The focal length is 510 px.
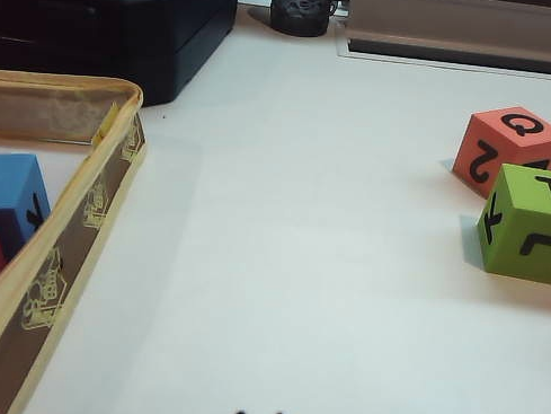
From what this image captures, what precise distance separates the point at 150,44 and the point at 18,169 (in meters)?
0.19

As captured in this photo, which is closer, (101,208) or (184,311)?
(184,311)

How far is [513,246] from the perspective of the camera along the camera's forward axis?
294 mm

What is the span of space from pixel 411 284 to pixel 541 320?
0.07 m

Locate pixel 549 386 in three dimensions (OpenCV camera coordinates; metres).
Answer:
(0.136, 0.089, 0.244)

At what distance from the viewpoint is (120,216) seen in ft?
1.08

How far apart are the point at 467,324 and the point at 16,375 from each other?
0.22 metres

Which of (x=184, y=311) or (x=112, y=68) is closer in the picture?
(x=184, y=311)

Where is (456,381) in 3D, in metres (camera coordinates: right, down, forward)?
(0.089, 0.085, 0.242)

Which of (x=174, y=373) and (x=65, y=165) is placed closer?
(x=174, y=373)

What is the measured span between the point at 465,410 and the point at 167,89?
34.5 centimetres

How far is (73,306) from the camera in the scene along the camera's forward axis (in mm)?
265

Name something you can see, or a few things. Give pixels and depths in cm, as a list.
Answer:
- yellow-rimmed tin (53,296): 25.0 cm

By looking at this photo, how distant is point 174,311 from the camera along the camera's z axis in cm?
26.7

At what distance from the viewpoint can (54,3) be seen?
15.88 inches

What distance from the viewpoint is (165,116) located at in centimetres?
44.0

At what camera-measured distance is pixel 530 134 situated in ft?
1.17

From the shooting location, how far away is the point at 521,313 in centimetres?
28.3
